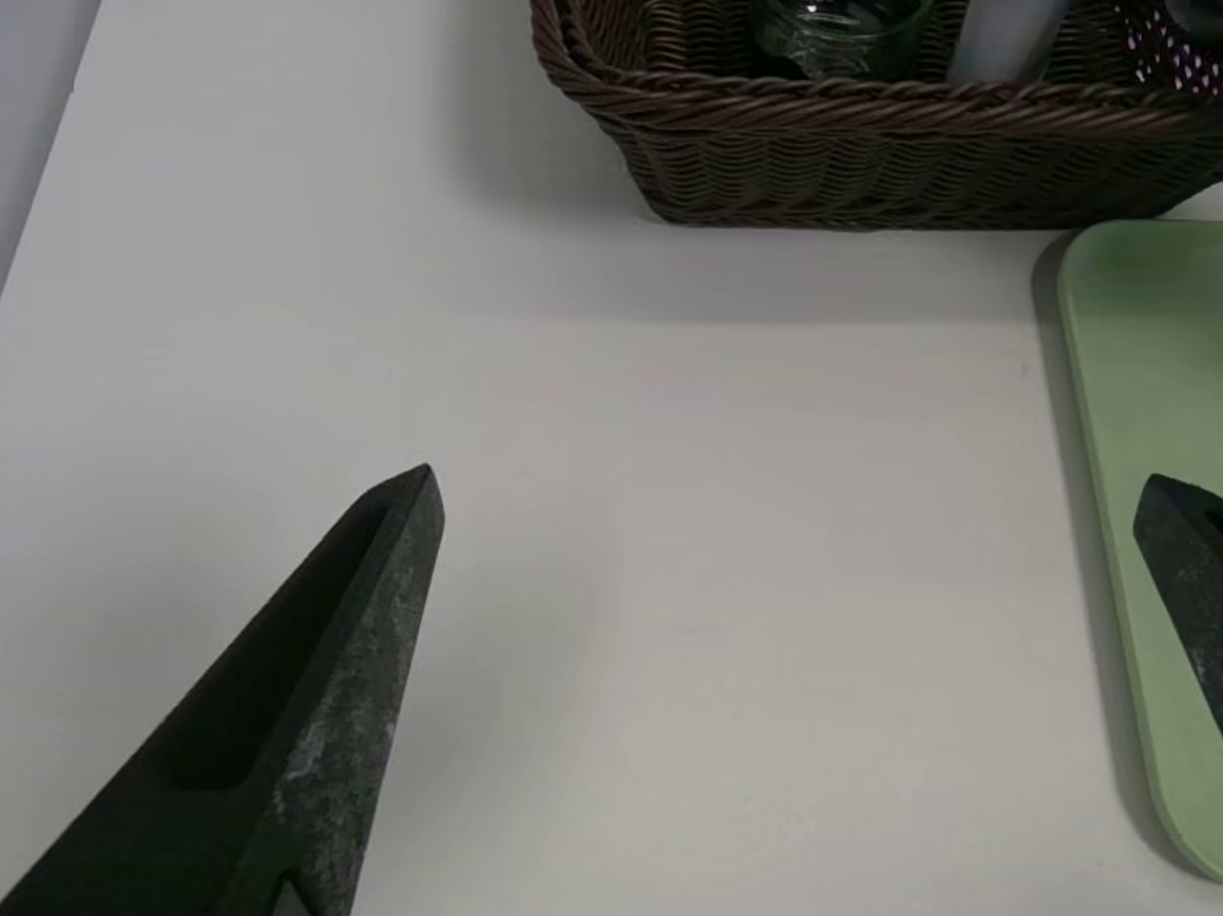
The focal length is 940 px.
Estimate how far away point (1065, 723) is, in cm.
32.0
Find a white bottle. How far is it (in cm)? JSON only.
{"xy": [1011, 41], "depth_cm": 35.6}
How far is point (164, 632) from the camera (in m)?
0.32
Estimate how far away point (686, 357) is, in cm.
37.3
